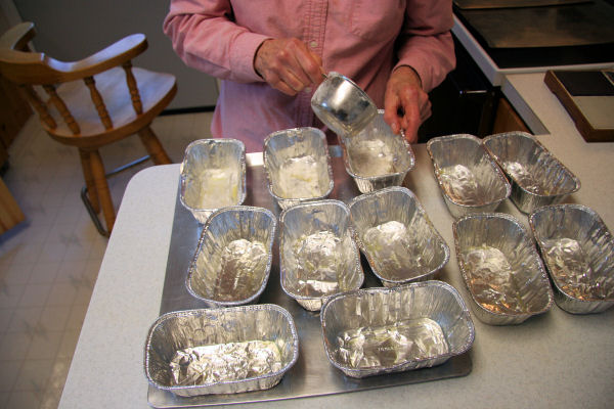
Q1. At what distance from the camera does the chair armrest @ (x=102, y=58) appear? A rough figure will do.
A1. 1377 mm

Q2. Next, the distance between the chair armrest @ (x=102, y=58) and the chair leg @ (x=102, y=189). A rough figure will do.
A2. 434 mm

Q3. How far into the scene is the chair leg @ (x=102, y=189), counting from the camera? A rough figure will do.
A3. 1629 mm

Q4. Depth of the spot at pixel (x=179, y=252) from the viewer? A rough figure will do.
A4. 970 mm

Q5. Seen from the camera, which is farther off, the spot at pixel (x=564, y=92) or the spot at pixel (x=613, y=321)?
A5. the spot at pixel (x=564, y=92)

Q6. the camera and the spot at pixel (x=231, y=284) more than 2000 mm apart? (Y/N)
A6. N

Q7. In three-dimensional space, how far apart are the spot at pixel (x=231, y=284) and the spot at pixel (x=179, y=252)? A rough figure will do.
A7. 119 mm

